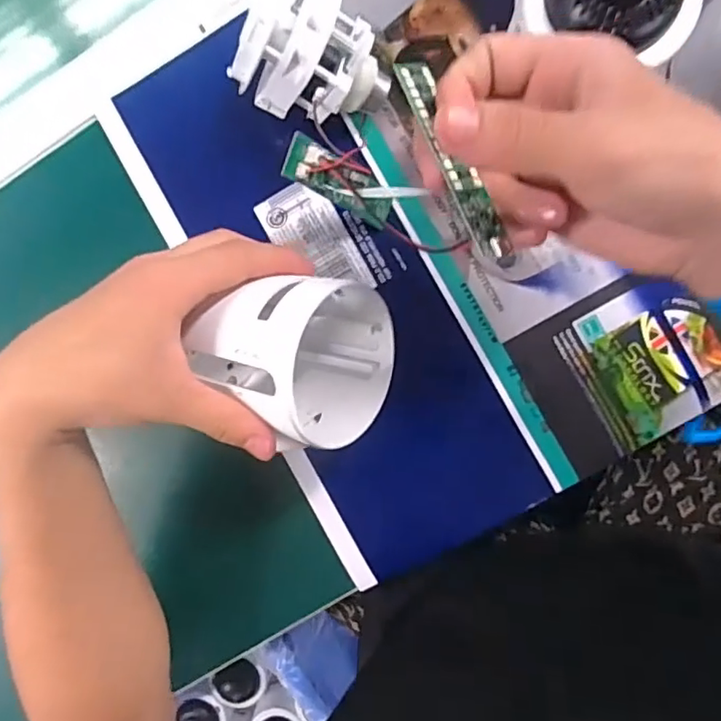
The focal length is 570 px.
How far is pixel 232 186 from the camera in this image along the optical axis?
0.363 m

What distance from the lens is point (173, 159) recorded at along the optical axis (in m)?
0.366

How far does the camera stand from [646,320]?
34.3cm

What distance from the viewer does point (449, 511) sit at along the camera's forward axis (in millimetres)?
347

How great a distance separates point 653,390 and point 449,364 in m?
0.119

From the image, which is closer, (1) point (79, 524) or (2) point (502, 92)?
(2) point (502, 92)

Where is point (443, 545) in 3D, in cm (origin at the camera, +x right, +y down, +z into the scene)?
(5.0, 11.4, 34.6)

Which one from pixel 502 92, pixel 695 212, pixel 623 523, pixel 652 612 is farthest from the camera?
pixel 623 523

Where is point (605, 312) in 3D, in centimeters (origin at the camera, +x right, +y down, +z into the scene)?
(14.3, -2.7, 34.5)

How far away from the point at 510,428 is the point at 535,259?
0.332 ft

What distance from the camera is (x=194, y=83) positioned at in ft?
1.192

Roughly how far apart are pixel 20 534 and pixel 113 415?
6.8 cm

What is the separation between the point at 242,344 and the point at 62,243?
0.208 meters

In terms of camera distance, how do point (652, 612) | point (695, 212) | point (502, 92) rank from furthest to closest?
point (652, 612) → point (502, 92) → point (695, 212)

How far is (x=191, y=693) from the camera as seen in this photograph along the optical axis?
2.316ft

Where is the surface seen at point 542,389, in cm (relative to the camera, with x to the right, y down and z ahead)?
(10.9, 1.8, 34.9)

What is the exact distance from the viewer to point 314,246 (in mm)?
357

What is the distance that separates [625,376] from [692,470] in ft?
0.529

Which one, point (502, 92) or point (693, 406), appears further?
point (693, 406)

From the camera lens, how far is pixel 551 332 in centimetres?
34.8

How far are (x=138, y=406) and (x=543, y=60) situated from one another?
0.202 m

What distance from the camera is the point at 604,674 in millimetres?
304

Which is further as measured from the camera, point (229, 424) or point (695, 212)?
point (229, 424)
